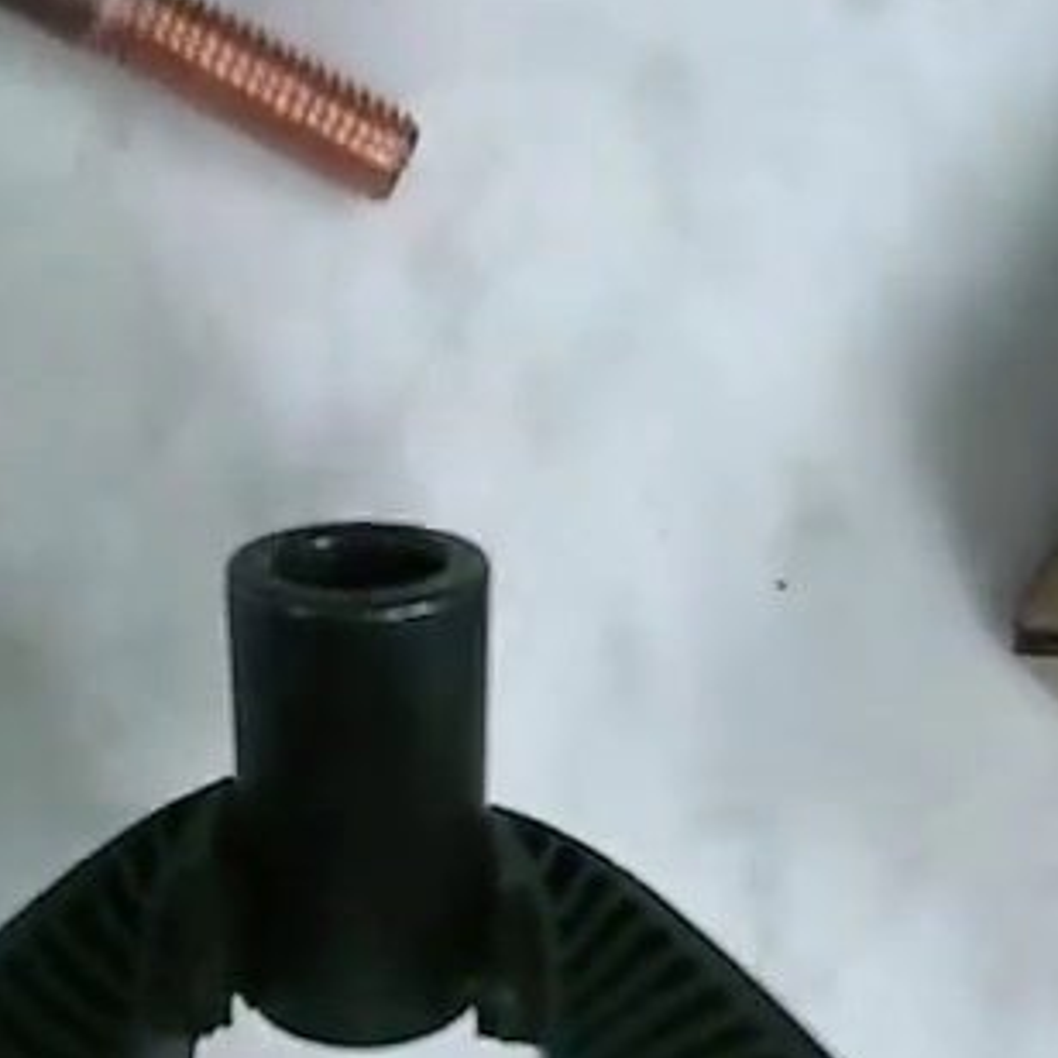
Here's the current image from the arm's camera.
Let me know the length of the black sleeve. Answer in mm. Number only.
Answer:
41
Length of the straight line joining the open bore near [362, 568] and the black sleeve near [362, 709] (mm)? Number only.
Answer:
16
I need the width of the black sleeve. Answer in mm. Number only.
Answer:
20
